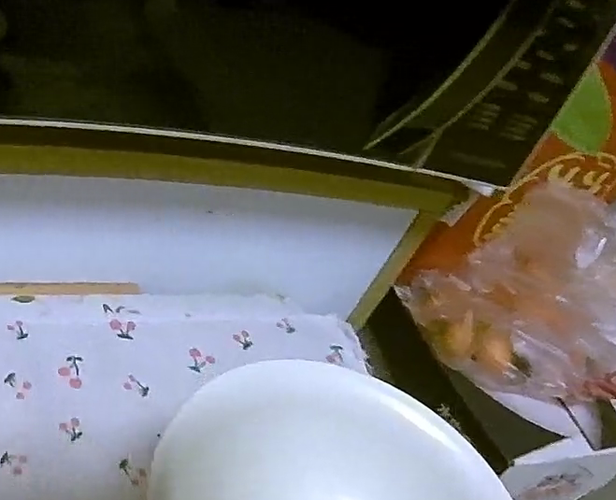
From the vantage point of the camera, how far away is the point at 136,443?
0.299 meters

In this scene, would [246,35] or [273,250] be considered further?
[273,250]

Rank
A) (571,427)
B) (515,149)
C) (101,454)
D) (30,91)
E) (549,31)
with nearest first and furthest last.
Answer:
(30,91), (101,454), (549,31), (515,149), (571,427)

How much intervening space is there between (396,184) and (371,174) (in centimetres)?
2.0

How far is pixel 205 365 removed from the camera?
35.5 cm

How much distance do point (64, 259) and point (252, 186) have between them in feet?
0.354

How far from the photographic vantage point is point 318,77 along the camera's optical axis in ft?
0.908

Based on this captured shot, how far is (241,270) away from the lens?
418 millimetres

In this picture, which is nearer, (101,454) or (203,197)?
(101,454)

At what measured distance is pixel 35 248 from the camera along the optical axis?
1.118ft

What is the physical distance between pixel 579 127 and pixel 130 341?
1.032 feet

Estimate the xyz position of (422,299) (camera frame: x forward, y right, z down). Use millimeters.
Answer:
(635, 104, 43)

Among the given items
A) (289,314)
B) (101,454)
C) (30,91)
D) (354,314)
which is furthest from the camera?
(354,314)

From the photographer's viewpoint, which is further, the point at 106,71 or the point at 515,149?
the point at 515,149

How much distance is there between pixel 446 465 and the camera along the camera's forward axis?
0.680ft

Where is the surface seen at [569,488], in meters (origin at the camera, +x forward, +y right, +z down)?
(0.653, 0.276, 0.228)

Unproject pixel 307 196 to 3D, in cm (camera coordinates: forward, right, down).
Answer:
(40.1, 0.0, -3.1)

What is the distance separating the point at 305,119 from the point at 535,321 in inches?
14.30

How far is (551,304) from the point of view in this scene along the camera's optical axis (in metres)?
0.581

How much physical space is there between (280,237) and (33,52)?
8.61 inches

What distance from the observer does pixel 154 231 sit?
37.0cm

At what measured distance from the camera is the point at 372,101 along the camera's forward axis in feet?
0.973

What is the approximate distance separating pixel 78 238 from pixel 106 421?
4.02 inches
